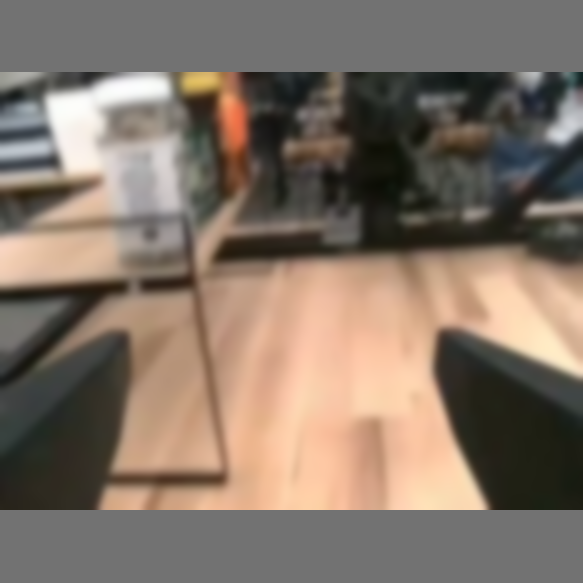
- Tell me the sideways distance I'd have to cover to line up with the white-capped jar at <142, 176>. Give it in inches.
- About 2.6 in to the left, I think.
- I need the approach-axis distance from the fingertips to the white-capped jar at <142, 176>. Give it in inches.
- Approx. 8.1 in.
